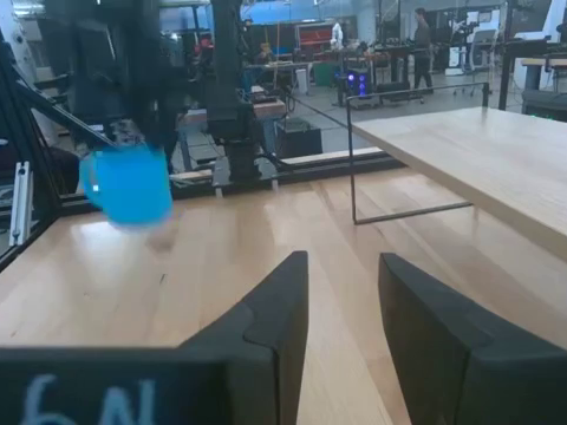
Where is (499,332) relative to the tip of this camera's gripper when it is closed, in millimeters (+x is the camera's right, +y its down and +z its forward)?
(18, 1, -48)

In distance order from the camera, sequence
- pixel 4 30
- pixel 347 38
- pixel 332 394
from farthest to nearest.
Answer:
pixel 347 38 > pixel 4 30 > pixel 332 394

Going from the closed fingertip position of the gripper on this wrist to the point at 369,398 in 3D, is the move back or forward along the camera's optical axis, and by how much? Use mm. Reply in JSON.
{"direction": "forward", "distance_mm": 186}

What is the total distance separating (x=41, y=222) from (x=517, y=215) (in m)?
0.760

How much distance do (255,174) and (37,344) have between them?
0.460 m

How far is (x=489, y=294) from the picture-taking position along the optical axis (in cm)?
38.8

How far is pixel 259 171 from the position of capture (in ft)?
2.527

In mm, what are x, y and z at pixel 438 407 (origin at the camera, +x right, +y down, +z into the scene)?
(28, 35, 67)

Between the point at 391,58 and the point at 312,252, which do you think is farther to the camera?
the point at 391,58

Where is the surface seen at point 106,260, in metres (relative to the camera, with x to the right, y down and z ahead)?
(-0.254, 0.069, 0.567)

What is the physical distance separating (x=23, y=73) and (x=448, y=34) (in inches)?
138.58

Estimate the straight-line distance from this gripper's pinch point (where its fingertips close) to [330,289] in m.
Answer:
0.333

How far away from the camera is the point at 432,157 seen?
1.197ft

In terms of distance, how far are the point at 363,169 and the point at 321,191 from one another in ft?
0.436

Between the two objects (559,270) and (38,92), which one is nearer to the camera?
(559,270)

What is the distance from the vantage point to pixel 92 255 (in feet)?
1.920

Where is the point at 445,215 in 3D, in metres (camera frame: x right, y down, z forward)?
(0.251, 0.005, 0.571)

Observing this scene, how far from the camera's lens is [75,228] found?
69.5cm

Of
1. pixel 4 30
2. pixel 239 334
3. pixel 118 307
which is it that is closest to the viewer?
pixel 239 334

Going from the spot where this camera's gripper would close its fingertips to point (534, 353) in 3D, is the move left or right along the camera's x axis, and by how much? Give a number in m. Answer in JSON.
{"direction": "right", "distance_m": 0.019}

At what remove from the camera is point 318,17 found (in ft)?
10.615

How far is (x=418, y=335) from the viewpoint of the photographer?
7.5 cm

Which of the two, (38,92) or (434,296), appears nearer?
(434,296)

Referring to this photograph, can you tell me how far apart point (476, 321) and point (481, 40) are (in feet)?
13.195

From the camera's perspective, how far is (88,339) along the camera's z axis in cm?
40.4

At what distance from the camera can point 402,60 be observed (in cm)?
334.9

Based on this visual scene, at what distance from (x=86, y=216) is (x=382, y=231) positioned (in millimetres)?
554
